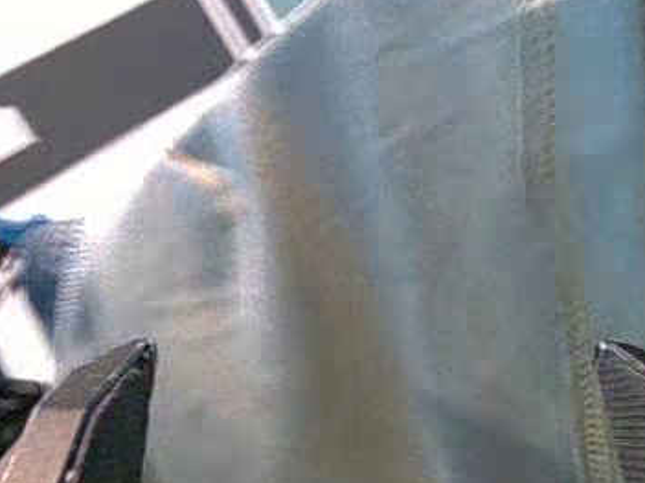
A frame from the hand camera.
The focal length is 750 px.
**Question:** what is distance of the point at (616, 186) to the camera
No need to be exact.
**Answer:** Around 12 cm

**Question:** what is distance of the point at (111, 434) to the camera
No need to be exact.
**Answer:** Around 9 cm

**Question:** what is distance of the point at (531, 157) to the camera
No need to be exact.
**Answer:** Around 12 cm

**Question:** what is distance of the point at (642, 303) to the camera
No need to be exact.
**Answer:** Around 12 cm

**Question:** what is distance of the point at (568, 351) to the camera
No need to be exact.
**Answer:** Around 12 cm

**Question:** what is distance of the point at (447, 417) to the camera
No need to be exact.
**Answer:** Around 14 cm

